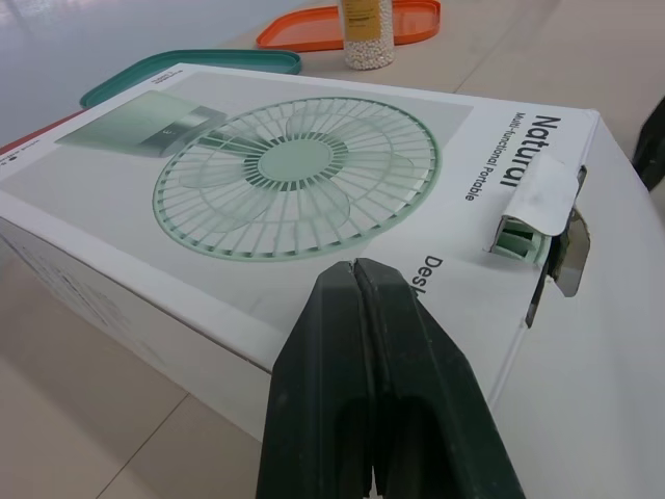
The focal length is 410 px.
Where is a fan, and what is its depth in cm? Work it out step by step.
Location: (296, 179)
Edge pixels: (153, 204), (438, 154)
Apparent size = sqrt((438 - 153)^2 + (204 - 154)^2) = 289 px
Physical size ≈ 10.7 cm
Distance from the camera = focal length * physical size / apparent size = 410 * 10.7 / 289 = 15.2 cm
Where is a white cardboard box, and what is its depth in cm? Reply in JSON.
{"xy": [204, 296], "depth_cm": 11.3}
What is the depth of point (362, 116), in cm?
18.1
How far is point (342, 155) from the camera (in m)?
0.160
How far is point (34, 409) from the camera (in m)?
0.193
